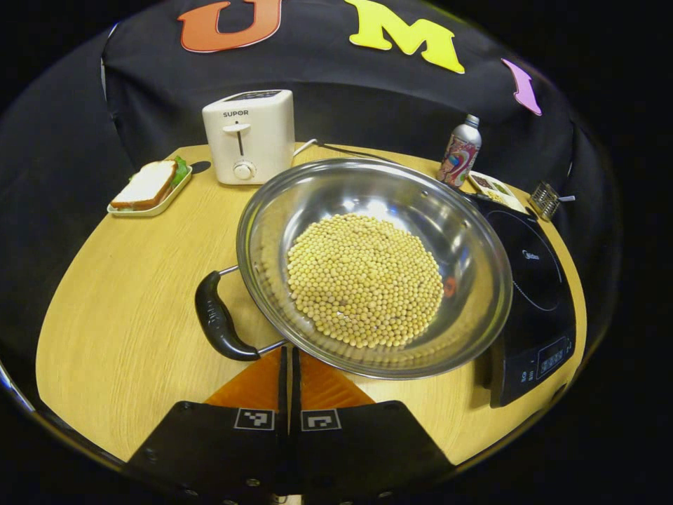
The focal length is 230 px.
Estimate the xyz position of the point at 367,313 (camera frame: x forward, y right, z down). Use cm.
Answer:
(19.5, 3.0, 6.2)

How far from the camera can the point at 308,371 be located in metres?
0.111

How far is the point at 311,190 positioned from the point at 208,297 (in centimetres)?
16.7

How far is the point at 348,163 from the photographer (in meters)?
0.244

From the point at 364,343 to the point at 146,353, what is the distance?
0.679ft

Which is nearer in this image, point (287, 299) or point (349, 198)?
point (287, 299)

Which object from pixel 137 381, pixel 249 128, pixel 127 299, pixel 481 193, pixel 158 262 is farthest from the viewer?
pixel 481 193

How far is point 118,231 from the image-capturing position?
0.216 meters

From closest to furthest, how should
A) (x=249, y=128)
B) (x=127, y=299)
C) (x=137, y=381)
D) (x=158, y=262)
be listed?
(x=137, y=381), (x=127, y=299), (x=158, y=262), (x=249, y=128)

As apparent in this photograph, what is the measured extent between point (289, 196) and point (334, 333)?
159 mm

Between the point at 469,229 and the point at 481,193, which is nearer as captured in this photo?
the point at 469,229

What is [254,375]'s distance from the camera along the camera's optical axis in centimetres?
10.0

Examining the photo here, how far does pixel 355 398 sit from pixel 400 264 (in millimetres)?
172

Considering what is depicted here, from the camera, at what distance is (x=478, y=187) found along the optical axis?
15.77 inches

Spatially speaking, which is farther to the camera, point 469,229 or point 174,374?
point 469,229

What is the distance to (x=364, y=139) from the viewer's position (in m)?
0.545

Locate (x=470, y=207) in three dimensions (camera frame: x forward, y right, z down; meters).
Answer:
(0.229, 0.163, -0.060)

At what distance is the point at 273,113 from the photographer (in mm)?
225

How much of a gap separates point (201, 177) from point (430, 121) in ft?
1.999

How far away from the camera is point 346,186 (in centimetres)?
25.7

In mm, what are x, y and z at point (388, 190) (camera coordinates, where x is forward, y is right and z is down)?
(264, 66, -86)

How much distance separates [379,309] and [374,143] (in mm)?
543

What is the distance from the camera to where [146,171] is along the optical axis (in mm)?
257
